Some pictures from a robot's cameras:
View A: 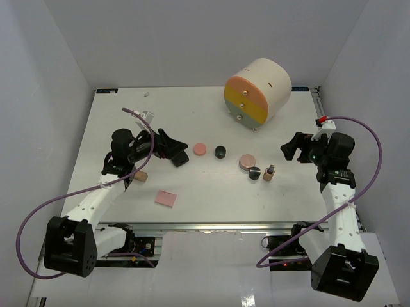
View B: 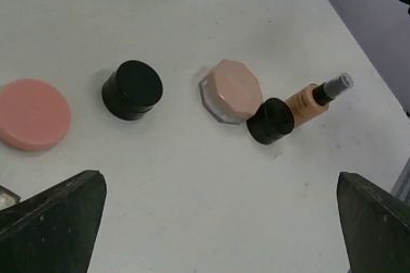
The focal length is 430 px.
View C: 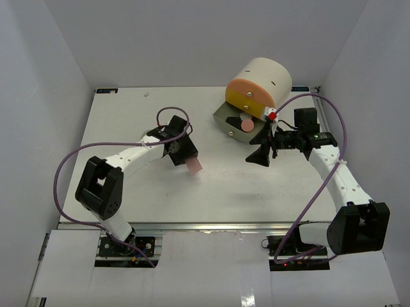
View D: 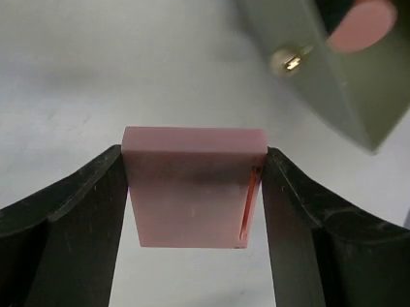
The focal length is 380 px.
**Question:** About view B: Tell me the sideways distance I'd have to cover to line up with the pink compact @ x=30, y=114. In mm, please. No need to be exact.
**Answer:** left 147 mm

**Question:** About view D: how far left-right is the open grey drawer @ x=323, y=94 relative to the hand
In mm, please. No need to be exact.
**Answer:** right 95 mm

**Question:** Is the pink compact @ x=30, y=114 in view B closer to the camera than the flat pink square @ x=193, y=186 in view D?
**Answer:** no

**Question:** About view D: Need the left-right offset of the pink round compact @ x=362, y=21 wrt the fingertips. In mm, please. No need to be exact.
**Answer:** right 127 mm

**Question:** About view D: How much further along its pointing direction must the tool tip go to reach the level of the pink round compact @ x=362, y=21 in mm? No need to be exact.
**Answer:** 168 mm

